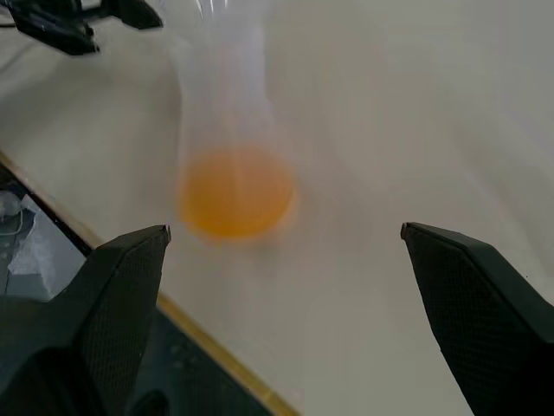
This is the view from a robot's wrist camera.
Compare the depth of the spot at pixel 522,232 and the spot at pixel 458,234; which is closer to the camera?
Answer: The spot at pixel 458,234.
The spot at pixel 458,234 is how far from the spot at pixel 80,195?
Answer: 27.4 centimetres.
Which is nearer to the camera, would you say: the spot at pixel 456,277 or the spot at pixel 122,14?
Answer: The spot at pixel 456,277.
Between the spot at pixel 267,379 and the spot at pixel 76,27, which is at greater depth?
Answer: The spot at pixel 76,27.
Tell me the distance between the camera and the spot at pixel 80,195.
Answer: 27.2 centimetres.
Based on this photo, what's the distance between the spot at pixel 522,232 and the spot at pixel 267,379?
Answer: 18.6 centimetres.
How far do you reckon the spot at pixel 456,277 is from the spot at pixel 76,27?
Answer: 31.0 centimetres.
